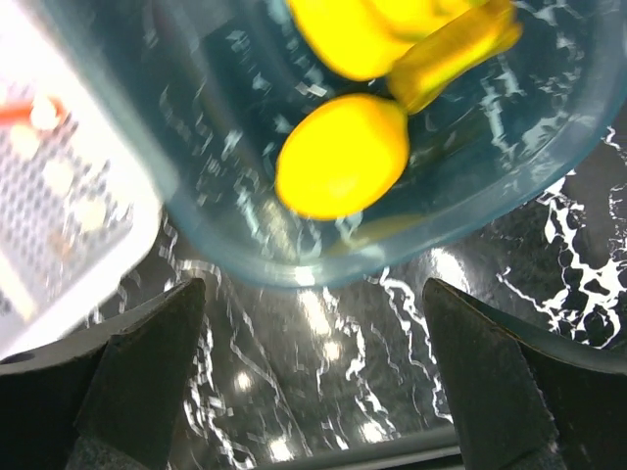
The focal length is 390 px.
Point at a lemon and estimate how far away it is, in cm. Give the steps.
Pixel: (341, 156)
Opposite edges: (305, 118), (382, 195)
Apparent size = sqrt((382 - 305)^2 + (195 - 118)^2) = 109 px
True size ≈ 6.5 cm
Depth = focal length * true size / apparent size = 390 * 6.5 / 109 = 23.3 cm
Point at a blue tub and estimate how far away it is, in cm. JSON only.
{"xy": [294, 274], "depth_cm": 31.3}
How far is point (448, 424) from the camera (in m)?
0.33
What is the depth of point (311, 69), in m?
0.27
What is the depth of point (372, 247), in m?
0.29
